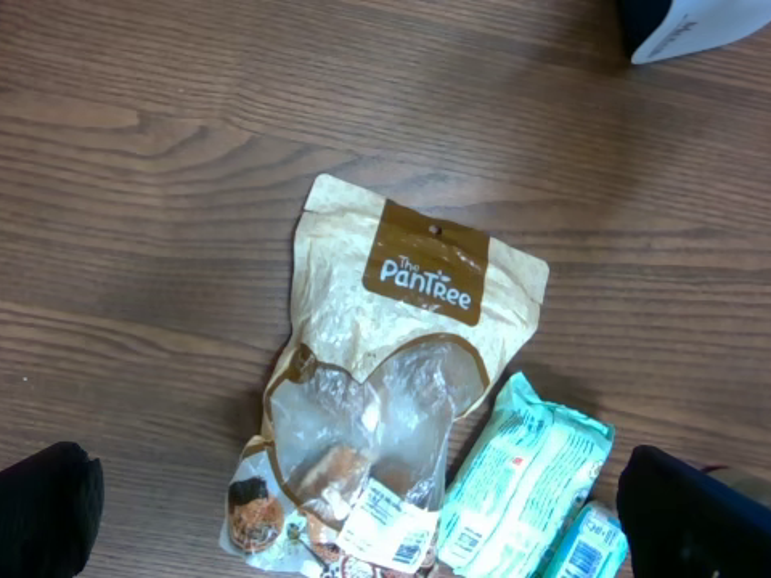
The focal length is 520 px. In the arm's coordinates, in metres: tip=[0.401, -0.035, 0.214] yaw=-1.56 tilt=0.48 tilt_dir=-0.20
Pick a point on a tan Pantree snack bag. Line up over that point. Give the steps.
Tan Pantree snack bag: pixel (418, 294)
Spot straight below the gripper: (305, 355)
Gap right in the image ≈ 0.060 m
Gap up in the image ≈ 0.033 m
Image right, in the arm's axes = (cos(yaw), sin(yaw)) = (cos(-1.56), sin(-1.56)) = (0.011, -1.000)
Image up, in the arm's axes = (-sin(yaw), cos(yaw)) = (1.000, 0.011)
Move = gap right × image right + gap up × image up = 0.060 × (0.011, -1.000) + 0.033 × (1.000, 0.011) = (0.034, -0.060) m
New position = tip + move = (0.401, -0.035) + (0.034, -0.060) = (0.435, -0.095) m
Length of the move = √(0.034² + (-0.060)²) = 0.069 m
Lined up before moving (within 0.02 m)? 0.069 ≥ 0.02, so no
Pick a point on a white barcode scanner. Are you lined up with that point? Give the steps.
White barcode scanner: pixel (672, 29)
Spot straight below the gripper: (305, 355)
Gap right in the image ≈ 0.203 m
Gap up in the image ≈ 0.184 m
Image right, in the arm's axes = (cos(yaw), sin(yaw)) = (cos(-1.56), sin(-1.56)) = (0.011, -1.000)
Image up, in the arm's axes = (-sin(yaw), cos(yaw)) = (1.000, 0.011)
Move = gap right × image right + gap up × image up = 0.203 × (0.011, -1.000) + 0.184 × (1.000, 0.011) = (0.186, -0.201) m
New position = tip + move = (0.401, -0.035) + (0.186, -0.201) = (0.587, -0.236) m
Length of the move = √(0.186² + (-0.201)²) = 0.274 m
Lined up (within 0.02 m)? 0.274 ≥ 0.02, so no
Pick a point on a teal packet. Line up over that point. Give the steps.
Teal packet: pixel (529, 471)
Spot straight below the gripper: (305, 355)
Gap right in the image ≈ 0.130 m
Gap up in the image ≈ -0.068 m
Image right, in the arm's axes = (cos(yaw), sin(yaw)) = (cos(-1.56), sin(-1.56)) = (0.011, -1.000)
Image up, in the arm's axes = (-sin(yaw), cos(yaw)) = (1.000, 0.011)
Move = gap right × image right + gap up × image up = 0.130 × (0.011, -1.000) + (-0.068) × (1.000, 0.011) = (-0.067, -0.131) m
New position = tip + move = (0.401, -0.035) + (-0.067, -0.131) = (0.334, -0.166) m
Length of the move = √((-0.067)² + (-0.131)²) = 0.147 m
Lined up before moving (within 0.02 m)? 0.147 ≥ 0.02, so no
